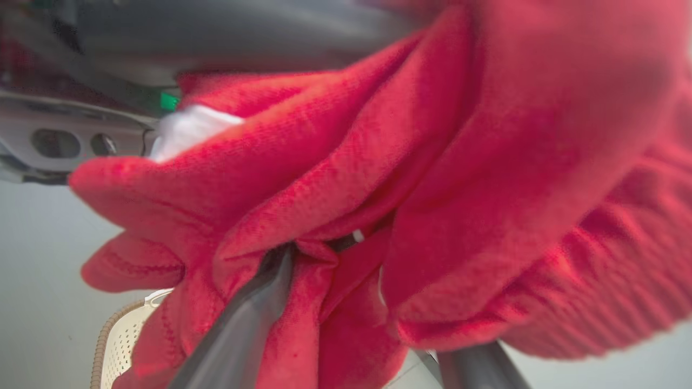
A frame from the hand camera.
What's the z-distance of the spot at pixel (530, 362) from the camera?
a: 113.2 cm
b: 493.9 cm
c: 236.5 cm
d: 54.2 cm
d: 54.2 cm
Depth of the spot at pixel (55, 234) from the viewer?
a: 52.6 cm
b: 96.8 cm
a: 52.6 cm
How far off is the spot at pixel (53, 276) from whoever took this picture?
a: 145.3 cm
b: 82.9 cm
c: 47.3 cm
c: 47.3 cm
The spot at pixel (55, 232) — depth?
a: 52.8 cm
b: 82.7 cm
a: 52.8 cm
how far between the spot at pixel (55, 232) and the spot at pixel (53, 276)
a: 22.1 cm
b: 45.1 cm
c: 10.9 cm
c: 10.9 cm
